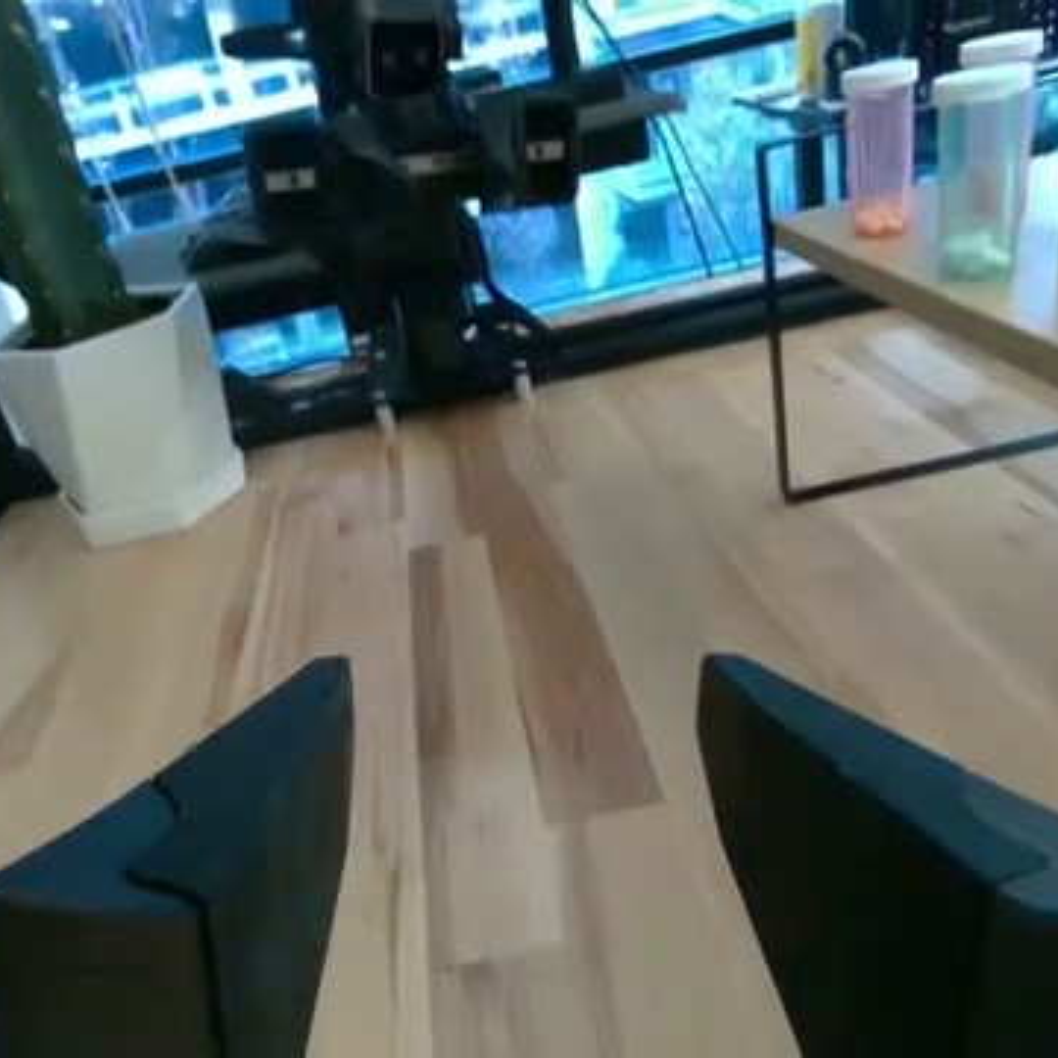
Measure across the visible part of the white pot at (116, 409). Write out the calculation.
Real span: about 13.4 cm
Edges: (94, 339), (147, 535)
Apparent span = sqrt((147 - 94)^2 + (535 - 339)^2) = 203 px
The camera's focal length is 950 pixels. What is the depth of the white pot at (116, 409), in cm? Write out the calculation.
Depth = focal length * real span / apparent span = 950 * 13.4 / 203 = 62.7 cm
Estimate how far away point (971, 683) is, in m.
0.36
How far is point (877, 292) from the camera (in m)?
0.34
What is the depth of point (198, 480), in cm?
63.8
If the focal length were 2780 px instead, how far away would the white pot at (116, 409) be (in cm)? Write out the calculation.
Depth = focal length * real span / apparent span = 2780 * 13.4 / 203 = 183.5 cm
